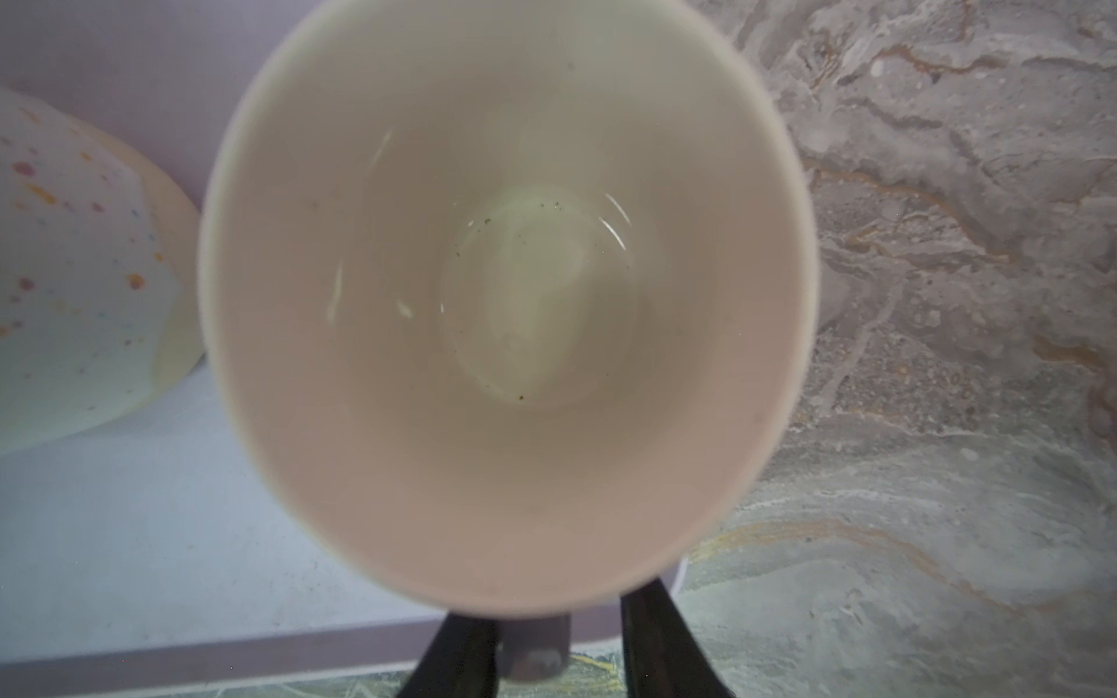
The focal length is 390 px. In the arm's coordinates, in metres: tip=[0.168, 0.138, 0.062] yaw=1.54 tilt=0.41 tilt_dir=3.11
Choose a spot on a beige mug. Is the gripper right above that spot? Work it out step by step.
Beige mug: at (509, 250)
Going straight down, the gripper lands at: (561, 566)
Error right in the image ≈ -0.018 m
Error up in the image ≈ 0.077 m
Image right, in the arm's axes = (cos(yaw), sin(yaw)) = (cos(1.54), sin(1.54)) = (0.031, 1.000)
Image up, in the arm's axes = (-sin(yaw), cos(yaw)) = (-1.000, 0.031)
Move = error right * image right + error up * image up = -0.018 * (0.031, 1.000) + 0.077 * (-1.000, 0.031) = (-0.078, -0.016) m
Goal = tip + move = (0.168, 0.138) + (-0.078, -0.016) = (0.090, 0.122) m
Distance to move = sqrt((-0.078)^2 + (-0.016)^2) = 0.080 m
Lined up (within 0.02 m)? 0.080 >= 0.02, so no
